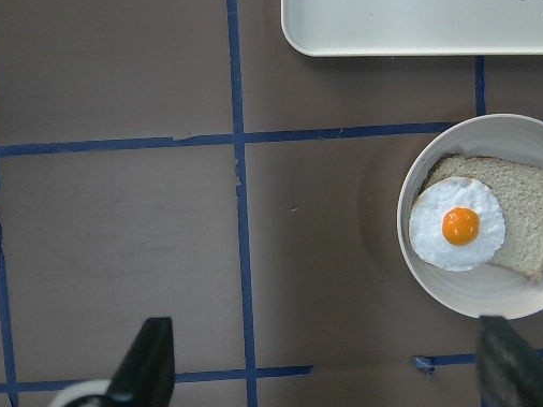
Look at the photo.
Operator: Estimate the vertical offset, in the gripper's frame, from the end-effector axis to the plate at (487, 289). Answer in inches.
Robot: down: 4.6
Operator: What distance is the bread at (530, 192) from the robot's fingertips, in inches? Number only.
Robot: 15.5
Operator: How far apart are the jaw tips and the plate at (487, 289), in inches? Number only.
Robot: 15.6
